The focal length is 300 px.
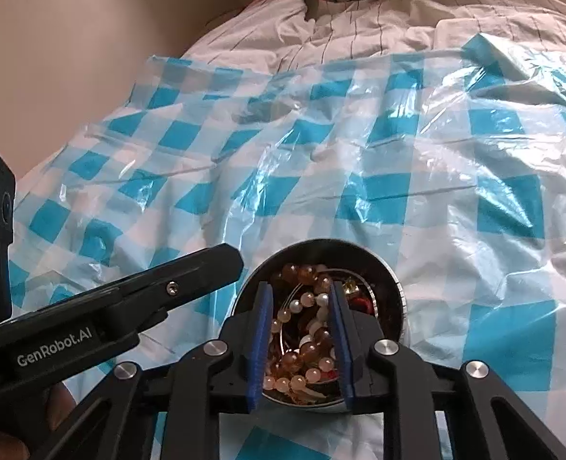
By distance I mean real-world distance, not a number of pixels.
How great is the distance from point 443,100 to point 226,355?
0.339 m

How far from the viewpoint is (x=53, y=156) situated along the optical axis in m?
0.396

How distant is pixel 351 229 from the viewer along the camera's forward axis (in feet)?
0.723

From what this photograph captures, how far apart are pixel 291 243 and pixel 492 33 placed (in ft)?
1.452

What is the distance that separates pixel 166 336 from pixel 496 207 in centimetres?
28.0

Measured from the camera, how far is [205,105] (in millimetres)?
466

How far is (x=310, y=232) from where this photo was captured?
23.4cm

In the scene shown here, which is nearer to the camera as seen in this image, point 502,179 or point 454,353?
point 454,353

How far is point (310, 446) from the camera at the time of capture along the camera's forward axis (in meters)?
0.138

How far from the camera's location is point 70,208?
340 millimetres

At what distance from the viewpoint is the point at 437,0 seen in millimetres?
516

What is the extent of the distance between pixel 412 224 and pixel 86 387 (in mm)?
332

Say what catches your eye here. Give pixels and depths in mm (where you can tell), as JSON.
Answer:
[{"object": "beaded bracelets", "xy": [304, 360]}, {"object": "blue-checked plastic sheet", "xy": [469, 195], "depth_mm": 191}, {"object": "striped quilt", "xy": [445, 17]}]

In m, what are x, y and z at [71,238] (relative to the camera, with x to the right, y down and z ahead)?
(-0.281, 0.014, 0.320)

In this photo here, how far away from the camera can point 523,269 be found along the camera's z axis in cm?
14.3

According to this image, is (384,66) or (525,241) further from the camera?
(384,66)

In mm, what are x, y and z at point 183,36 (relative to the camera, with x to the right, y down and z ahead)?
(-342, -633, 791)

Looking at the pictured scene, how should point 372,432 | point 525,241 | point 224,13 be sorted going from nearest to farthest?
point 372,432 → point 525,241 → point 224,13
